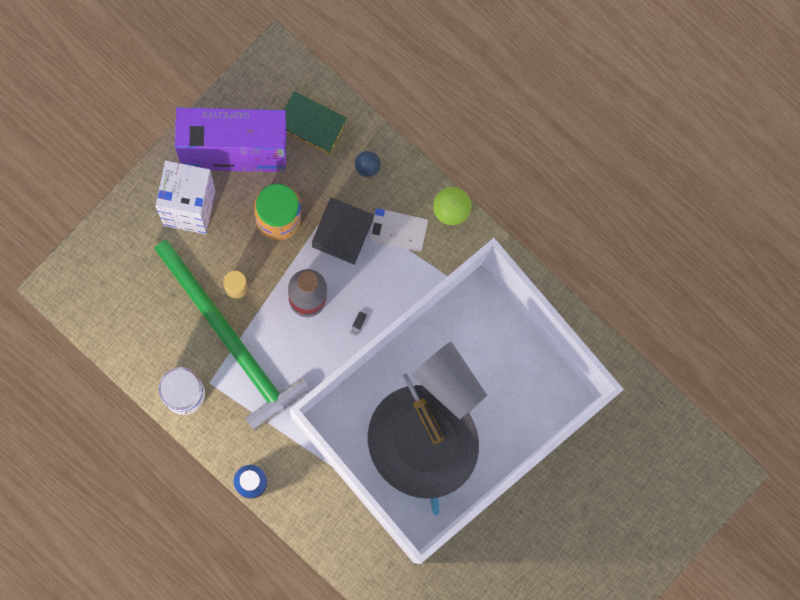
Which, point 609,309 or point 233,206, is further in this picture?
point 609,309

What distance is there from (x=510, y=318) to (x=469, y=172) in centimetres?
103.1

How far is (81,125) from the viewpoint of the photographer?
4.526m

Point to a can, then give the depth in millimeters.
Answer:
(181, 390), 3407 millimeters

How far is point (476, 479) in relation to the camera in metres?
3.529

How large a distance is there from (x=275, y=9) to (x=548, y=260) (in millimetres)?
761

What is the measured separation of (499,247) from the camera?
335.3cm

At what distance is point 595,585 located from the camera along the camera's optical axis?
11.555 feet

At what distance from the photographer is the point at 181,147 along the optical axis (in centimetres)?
337.0

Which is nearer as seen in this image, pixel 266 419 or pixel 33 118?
pixel 266 419

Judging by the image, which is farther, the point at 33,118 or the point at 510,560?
the point at 33,118

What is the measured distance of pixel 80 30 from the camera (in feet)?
14.923

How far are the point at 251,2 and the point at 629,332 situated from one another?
102.7 centimetres

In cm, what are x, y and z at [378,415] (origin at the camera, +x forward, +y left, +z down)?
(343.7, 3.3, 17.8)

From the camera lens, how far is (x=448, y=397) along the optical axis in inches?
131.40

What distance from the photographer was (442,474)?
135.00 inches

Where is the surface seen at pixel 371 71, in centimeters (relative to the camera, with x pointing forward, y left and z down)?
(456.5, 5.8, -46.8)

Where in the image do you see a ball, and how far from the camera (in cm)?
[367,164], 354.0 cm

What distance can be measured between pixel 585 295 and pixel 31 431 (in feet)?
3.772
